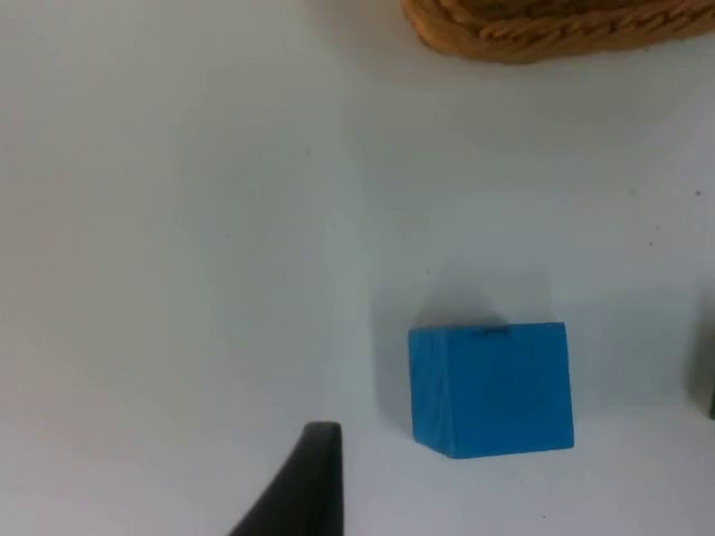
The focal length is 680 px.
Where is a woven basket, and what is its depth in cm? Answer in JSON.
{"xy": [493, 30], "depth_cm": 25.3}
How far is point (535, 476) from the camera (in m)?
0.308
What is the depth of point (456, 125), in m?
0.319
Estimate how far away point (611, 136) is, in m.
0.336
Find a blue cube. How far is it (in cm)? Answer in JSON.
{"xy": [489, 388], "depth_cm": 25.7}
